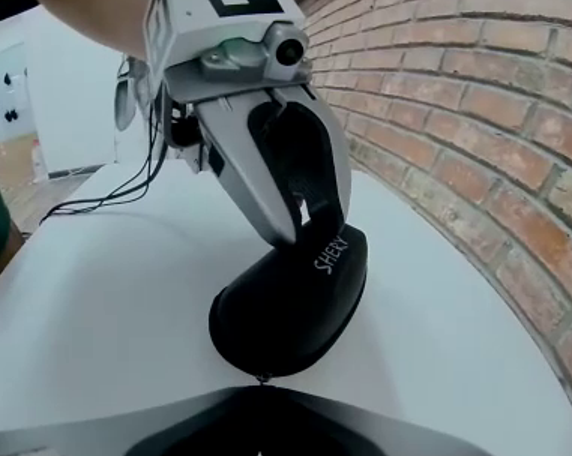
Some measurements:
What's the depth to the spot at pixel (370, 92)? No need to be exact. 56cm
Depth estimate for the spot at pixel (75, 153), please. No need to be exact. 197cm
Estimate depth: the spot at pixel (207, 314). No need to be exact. 16cm
